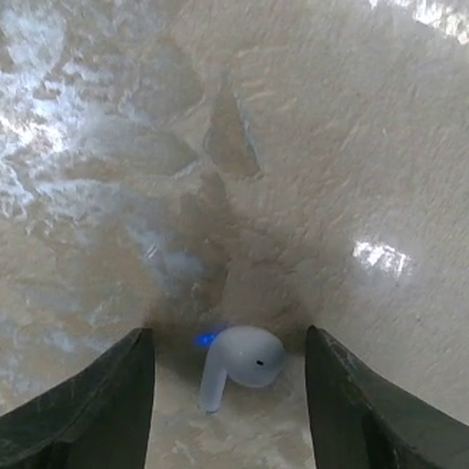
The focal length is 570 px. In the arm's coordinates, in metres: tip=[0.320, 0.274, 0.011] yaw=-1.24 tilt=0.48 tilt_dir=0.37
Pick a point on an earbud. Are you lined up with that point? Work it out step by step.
Earbud: pixel (245, 356)
Going straight down, the gripper lands at: (228, 340)
Error right in the image ≈ 0.005 m
Error up in the image ≈ -0.004 m
Image right, in the arm's axes = (cos(yaw), sin(yaw)) = (cos(-1.24), sin(-1.24)) = (0.325, -0.946)
Image up, in the arm's axes = (-sin(yaw), cos(yaw)) = (0.946, 0.325)
Move = error right × image right + error up × image up = 0.005 × (0.325, -0.946) + (-0.004) × (0.946, 0.325) = (-0.002, -0.006) m
Goal = tip + move = (0.320, 0.274) + (-0.002, -0.006) = (0.318, 0.268) m
Length of the move = √((-0.002)² + (-0.006)²) = 0.006 m
Lined up (within 0.02 m)? 0.006 < 0.02, so yes
